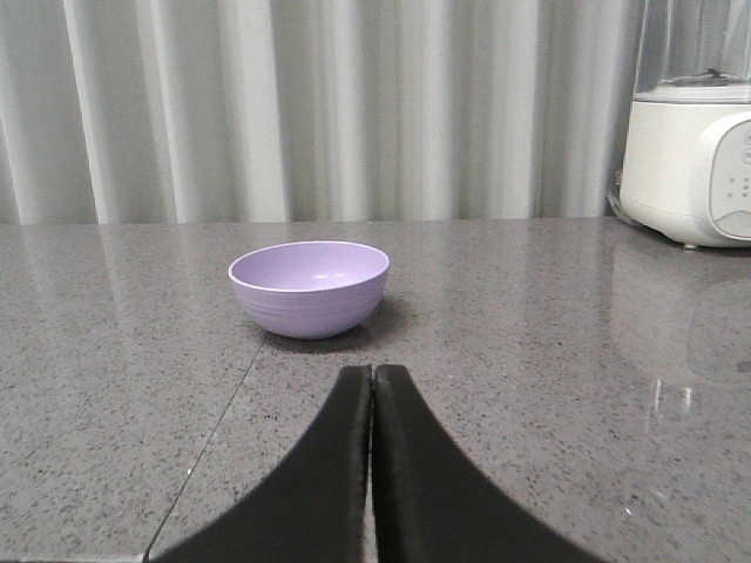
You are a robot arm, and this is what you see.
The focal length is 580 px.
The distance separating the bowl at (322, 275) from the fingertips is 16.8 inches.
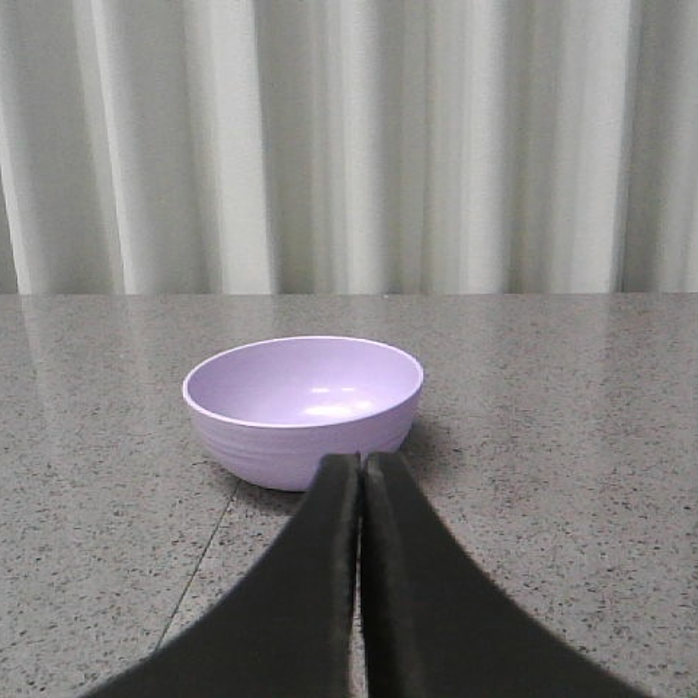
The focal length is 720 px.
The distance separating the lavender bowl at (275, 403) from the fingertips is 13.2 inches.
